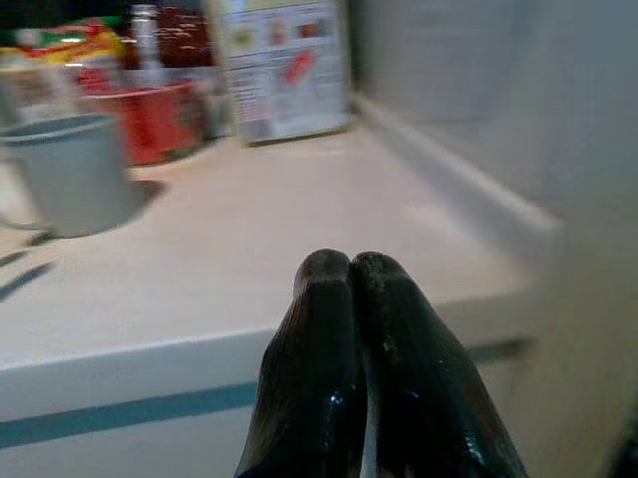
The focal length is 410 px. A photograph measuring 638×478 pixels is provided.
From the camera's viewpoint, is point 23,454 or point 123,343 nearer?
point 123,343

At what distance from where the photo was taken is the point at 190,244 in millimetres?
277

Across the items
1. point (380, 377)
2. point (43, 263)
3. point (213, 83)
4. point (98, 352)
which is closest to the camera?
point (380, 377)

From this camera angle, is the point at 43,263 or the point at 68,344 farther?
the point at 43,263

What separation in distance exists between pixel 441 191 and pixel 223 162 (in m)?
0.244

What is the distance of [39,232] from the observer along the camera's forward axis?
31.9 cm

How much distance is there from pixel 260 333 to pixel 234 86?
0.342 metres

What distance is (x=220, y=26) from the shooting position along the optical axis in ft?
1.401

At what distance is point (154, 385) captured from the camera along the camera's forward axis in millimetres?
200

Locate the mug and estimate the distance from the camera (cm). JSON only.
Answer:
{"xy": [70, 170], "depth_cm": 28.5}

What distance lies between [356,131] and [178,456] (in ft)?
1.245

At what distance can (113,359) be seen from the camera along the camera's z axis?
191 mm

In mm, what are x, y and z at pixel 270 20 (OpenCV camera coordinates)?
(-51, -229, 428)

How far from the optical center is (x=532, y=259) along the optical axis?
0.204 metres

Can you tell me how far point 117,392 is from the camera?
199 mm

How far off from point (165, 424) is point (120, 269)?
0.323 feet

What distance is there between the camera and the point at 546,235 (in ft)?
0.647

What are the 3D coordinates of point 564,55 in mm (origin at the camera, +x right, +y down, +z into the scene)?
(102, -75, 168)
